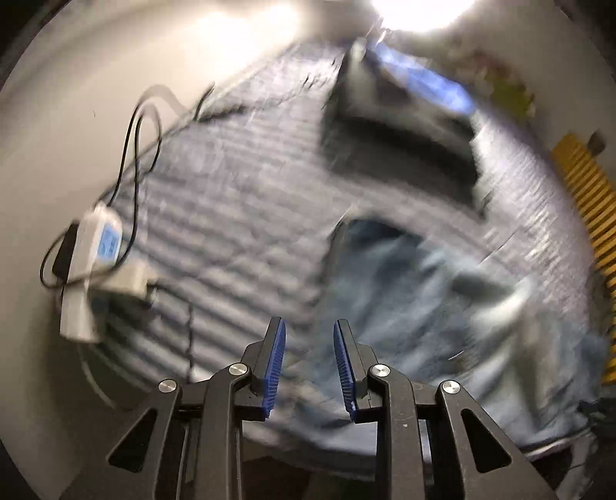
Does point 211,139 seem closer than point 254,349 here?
No

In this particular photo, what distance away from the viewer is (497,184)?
1.156 feet

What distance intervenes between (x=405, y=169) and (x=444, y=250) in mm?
134

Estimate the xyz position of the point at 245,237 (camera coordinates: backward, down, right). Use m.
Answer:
(-0.227, -0.022, -0.063)

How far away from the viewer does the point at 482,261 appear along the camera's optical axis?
260 mm

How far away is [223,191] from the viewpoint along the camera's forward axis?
24.7 centimetres

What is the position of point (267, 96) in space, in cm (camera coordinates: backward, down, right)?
(-34.2, -29.3, -7.4)

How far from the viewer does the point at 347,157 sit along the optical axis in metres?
0.295

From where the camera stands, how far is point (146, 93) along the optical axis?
197mm

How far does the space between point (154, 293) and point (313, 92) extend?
1.397 feet

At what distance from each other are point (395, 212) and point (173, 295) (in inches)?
10.21

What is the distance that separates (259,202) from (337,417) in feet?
0.744

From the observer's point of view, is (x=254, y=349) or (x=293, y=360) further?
(x=293, y=360)

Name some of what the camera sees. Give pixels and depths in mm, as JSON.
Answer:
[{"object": "striped quilt", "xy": [230, 230], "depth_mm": 228}]

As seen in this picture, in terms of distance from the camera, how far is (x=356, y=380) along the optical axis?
71 millimetres

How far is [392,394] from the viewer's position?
63 mm

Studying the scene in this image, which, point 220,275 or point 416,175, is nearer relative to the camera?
point 220,275

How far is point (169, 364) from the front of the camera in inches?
6.58
